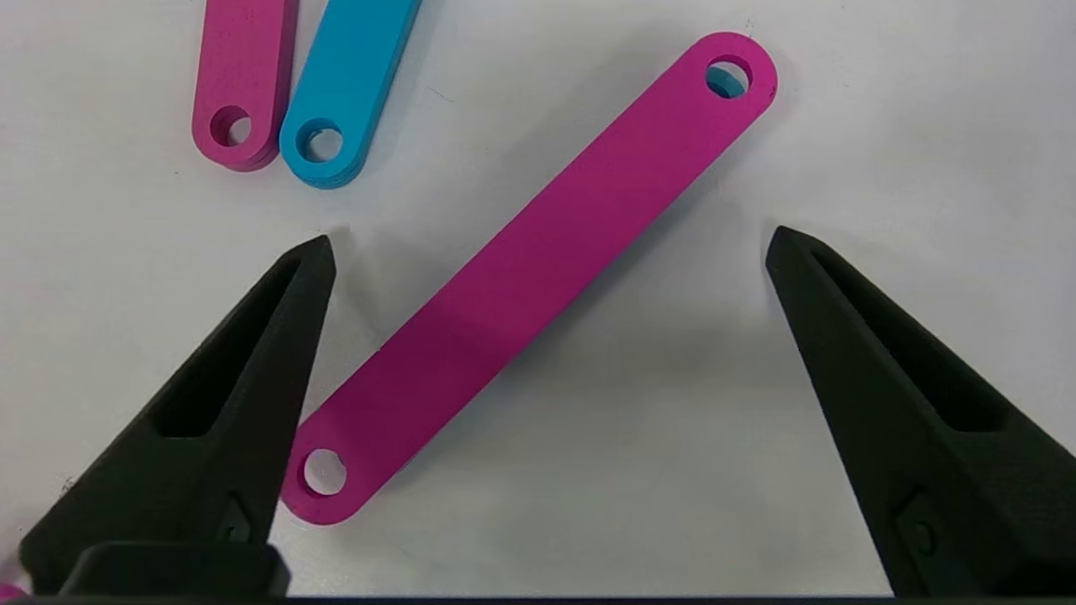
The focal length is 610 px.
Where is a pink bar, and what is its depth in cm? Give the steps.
Location: (680, 125)
Opposite edges: (288, 507), (760, 48)
Apparent size = sqrt((760 - 288)^2 + (507 - 48)^2) = 658 px
Physical size ≈ 13.0 cm
Depth = focal length * physical size / apparent size = 610 * 13.0 / 658 = 12.1 cm
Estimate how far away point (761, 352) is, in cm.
12.9
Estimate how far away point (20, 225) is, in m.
0.138
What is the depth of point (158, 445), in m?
0.077
